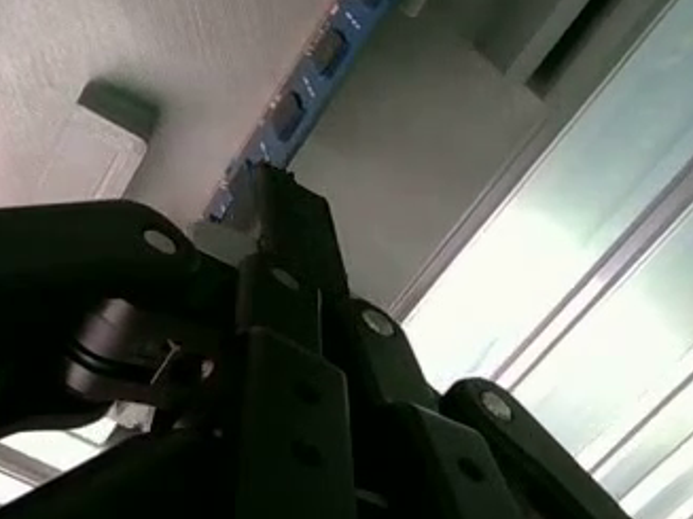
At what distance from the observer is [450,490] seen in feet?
0.300

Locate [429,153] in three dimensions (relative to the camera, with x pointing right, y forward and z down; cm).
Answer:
(1.8, 19.6, -2.4)

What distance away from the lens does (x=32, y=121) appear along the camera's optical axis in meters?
0.178

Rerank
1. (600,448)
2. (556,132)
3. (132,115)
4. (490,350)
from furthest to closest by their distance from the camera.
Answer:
(600,448) → (490,350) → (556,132) → (132,115)

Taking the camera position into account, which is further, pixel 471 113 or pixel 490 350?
pixel 490 350

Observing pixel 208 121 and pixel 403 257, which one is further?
pixel 403 257

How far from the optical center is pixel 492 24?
179 millimetres

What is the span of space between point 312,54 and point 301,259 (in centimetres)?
5.7

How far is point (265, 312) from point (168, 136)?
8.6cm

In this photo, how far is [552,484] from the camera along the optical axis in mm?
115

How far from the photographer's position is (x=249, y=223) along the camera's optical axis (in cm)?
15.2

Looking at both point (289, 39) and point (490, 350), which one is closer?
point (289, 39)

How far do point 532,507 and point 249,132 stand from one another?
10.5 cm

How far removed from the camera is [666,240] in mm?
221

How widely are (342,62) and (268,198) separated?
0.030 metres

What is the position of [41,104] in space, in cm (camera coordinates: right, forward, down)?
(-6.6, 17.7, -3.4)

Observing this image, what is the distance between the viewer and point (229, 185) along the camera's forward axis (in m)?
0.180

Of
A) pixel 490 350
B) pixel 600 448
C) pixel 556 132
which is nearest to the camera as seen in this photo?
pixel 556 132

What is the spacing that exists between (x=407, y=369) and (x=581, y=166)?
0.339ft

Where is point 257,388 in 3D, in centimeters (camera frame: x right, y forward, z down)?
(-1.0, 9.1, 1.4)

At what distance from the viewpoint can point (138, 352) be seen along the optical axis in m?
0.108

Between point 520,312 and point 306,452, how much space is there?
5.78 inches

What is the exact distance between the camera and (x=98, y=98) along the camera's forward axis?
6.87 inches
